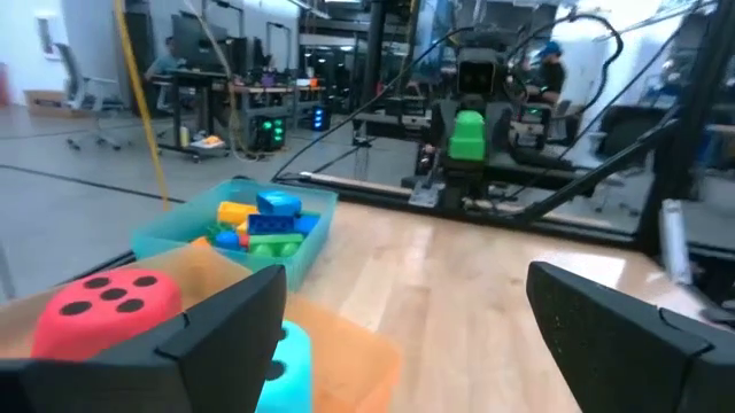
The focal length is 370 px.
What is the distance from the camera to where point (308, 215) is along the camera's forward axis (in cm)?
59.4

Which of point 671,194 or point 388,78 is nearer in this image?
point 671,194

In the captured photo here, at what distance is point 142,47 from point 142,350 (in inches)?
211.40

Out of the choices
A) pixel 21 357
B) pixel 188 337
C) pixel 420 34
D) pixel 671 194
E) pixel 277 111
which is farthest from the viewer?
pixel 277 111

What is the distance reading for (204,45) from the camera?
3.938 metres

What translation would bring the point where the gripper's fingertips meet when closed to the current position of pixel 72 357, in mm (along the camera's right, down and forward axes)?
(-197, 73, 122)

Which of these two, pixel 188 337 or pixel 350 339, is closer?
pixel 188 337

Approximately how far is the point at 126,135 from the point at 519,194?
16.978 ft

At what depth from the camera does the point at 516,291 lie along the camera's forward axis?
0.497m

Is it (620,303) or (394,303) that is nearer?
(620,303)

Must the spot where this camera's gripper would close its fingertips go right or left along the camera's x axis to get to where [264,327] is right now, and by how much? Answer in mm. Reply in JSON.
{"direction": "left", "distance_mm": 36}

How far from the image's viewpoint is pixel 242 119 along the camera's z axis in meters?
4.459

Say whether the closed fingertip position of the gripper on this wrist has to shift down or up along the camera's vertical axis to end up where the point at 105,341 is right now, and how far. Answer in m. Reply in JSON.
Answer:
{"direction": "down", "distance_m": 0.066}

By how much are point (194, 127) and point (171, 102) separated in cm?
50.0

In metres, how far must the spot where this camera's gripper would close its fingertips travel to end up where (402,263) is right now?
0.438

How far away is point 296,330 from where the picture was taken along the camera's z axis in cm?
25.1

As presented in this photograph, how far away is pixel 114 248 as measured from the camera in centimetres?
211.8

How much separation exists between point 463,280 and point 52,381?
50.7cm

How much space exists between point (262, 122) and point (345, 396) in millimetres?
4649

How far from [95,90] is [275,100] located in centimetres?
204.2

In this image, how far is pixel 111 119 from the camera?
481.4cm

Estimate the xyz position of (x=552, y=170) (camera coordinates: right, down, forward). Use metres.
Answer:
(0.488, -0.107, 0.992)

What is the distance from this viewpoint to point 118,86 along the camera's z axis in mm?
4500

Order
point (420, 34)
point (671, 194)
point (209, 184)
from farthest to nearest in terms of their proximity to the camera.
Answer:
point (209, 184), point (420, 34), point (671, 194)

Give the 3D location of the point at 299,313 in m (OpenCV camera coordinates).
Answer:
(-0.061, 0.088, 0.316)

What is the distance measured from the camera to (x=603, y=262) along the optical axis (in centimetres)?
61.9

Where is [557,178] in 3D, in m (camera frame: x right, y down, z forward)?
(0.496, -0.085, 0.983)
